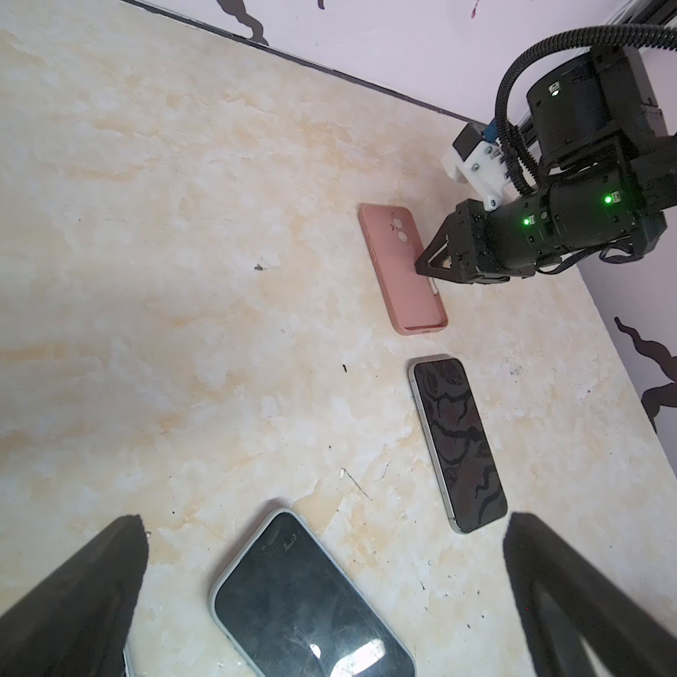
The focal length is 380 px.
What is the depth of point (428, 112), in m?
0.61
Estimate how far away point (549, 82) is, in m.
0.29
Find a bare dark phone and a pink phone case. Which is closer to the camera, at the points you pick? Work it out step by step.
Bare dark phone: pixel (466, 469), depth ≈ 35.8 cm
Pink phone case: pixel (413, 302), depth ≈ 41.9 cm
Depths: 35.8 < 41.9
Closer: bare dark phone
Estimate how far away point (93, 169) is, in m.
0.31
